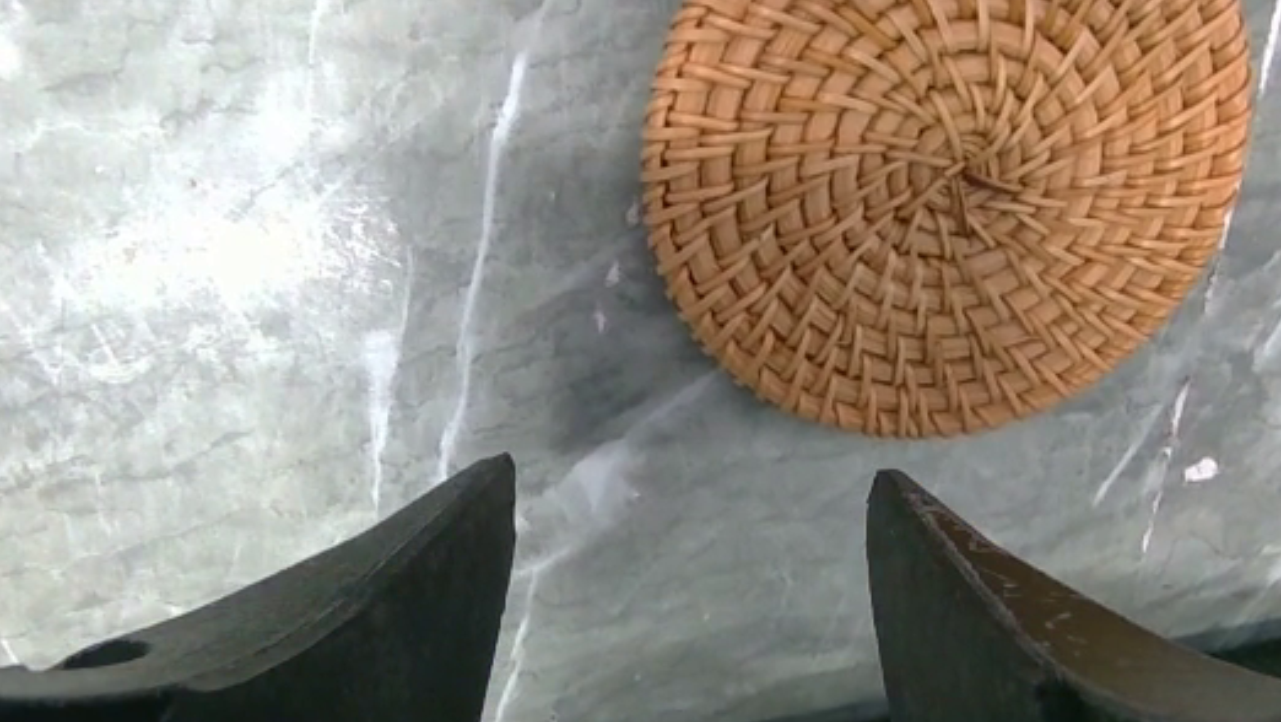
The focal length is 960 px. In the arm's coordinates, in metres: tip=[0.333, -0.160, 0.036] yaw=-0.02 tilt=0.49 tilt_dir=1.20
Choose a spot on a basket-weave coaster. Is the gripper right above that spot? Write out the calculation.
Basket-weave coaster: pixel (946, 131)
Spot straight below the gripper: (672, 413)
Error right in the image ≈ 0.042 m
Error up in the image ≈ 0.050 m
Image right, in the arm's axes = (cos(yaw), sin(yaw)) = (cos(-0.02), sin(-0.02)) = (1.000, -0.020)
Image up, in the arm's axes = (-sin(yaw), cos(yaw)) = (0.020, 1.000)
Move = error right × image right + error up × image up = 0.042 × (1.000, -0.020) + 0.050 × (0.020, 1.000) = (0.043, 0.049) m
Goal = tip + move = (0.333, -0.160) + (0.043, 0.049) = (0.376, -0.111) m
Length of the move = √(0.043² + 0.049²) = 0.065 m
Lined up (within 0.02 m)? 0.065 ≥ 0.02, so no
